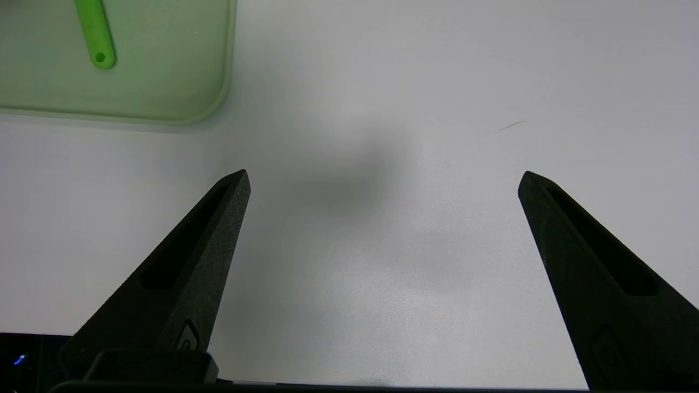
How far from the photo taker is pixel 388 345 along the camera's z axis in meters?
0.245

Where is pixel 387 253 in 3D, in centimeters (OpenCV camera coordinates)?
(2.5, 3.8, 24.6)

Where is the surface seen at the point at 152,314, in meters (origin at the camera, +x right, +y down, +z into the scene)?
(-0.037, 0.022, 0.065)

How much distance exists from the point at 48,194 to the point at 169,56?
124mm

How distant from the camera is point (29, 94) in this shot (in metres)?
0.237

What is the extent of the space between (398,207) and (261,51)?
14.5cm

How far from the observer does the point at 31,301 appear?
0.236m

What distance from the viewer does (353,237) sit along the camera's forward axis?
245mm

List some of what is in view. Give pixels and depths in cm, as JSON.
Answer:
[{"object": "white table", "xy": [382, 284], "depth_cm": 24.6}]

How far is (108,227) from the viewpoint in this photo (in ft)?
0.783

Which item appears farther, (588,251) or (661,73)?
(661,73)

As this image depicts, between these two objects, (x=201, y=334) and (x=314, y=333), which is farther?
(x=314, y=333)

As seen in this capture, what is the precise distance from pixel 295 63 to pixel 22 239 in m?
0.220

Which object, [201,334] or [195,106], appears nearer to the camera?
[201,334]

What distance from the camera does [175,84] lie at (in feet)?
0.790

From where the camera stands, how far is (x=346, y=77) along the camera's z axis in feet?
0.811

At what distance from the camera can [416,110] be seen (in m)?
0.249

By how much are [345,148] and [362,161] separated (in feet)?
0.049
